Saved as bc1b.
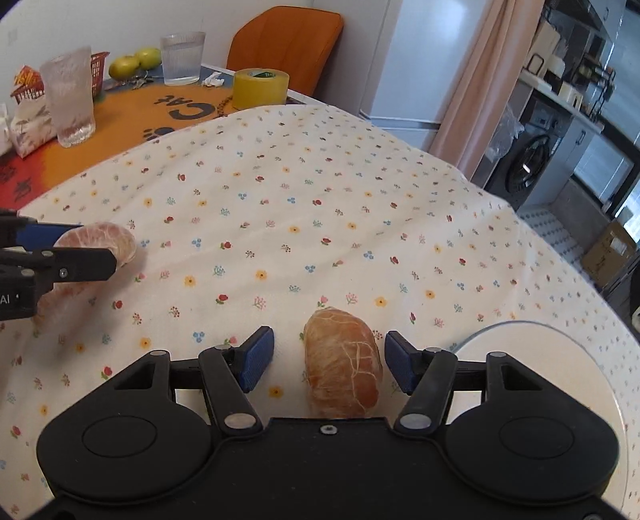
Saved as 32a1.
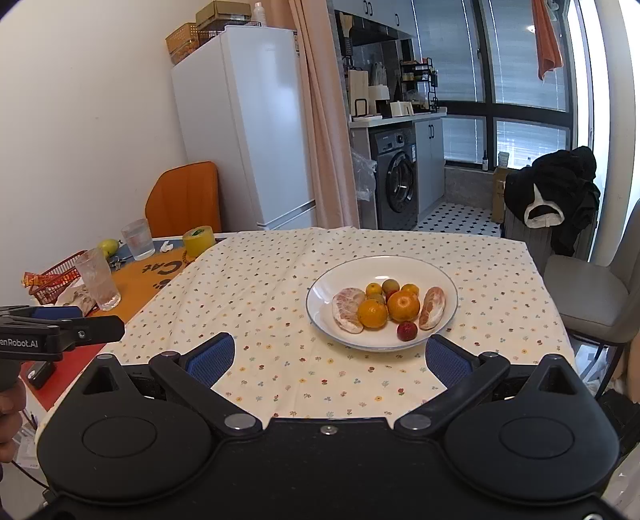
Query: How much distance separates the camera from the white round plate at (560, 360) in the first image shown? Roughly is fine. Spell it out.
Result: sixteen centimetres
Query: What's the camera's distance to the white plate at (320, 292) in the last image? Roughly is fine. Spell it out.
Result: forty-four centimetres
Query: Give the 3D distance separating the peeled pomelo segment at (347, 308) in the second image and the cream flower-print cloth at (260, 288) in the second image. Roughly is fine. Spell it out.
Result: eighteen centimetres
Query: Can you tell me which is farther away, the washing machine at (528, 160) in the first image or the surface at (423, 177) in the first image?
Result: the washing machine at (528, 160) in the first image
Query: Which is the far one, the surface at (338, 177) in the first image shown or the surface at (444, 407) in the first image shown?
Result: the surface at (338, 177) in the first image shown
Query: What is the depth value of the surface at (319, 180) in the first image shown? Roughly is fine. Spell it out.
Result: twenty-eight centimetres
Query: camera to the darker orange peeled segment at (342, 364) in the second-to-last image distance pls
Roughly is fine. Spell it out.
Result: fifteen centimetres
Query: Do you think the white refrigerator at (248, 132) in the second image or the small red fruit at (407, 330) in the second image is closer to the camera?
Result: the small red fruit
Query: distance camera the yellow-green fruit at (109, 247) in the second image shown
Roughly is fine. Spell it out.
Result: seventy-seven centimetres
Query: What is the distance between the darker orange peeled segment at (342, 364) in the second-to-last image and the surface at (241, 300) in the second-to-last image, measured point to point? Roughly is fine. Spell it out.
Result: seven centimetres
